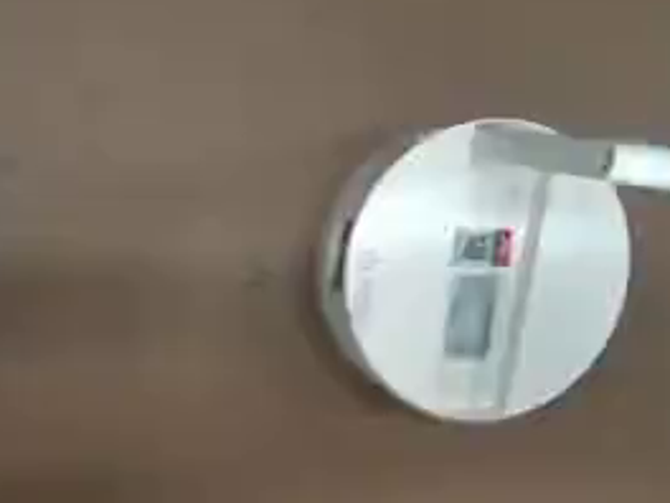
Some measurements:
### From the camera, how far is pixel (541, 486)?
0.451m.

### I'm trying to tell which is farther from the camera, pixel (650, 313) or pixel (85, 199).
Pixel (650, 313).

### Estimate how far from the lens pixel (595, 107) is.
0.443m.

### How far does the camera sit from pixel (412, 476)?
0.431m.

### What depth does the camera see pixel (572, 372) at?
0.408m.

